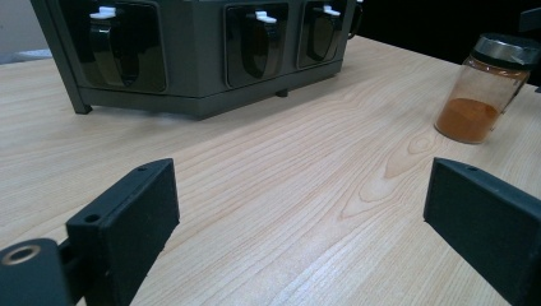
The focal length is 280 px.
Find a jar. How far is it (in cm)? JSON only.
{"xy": [484, 89], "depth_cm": 27.8}
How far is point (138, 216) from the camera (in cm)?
7.2
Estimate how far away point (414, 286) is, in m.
0.17
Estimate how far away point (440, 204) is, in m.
0.09
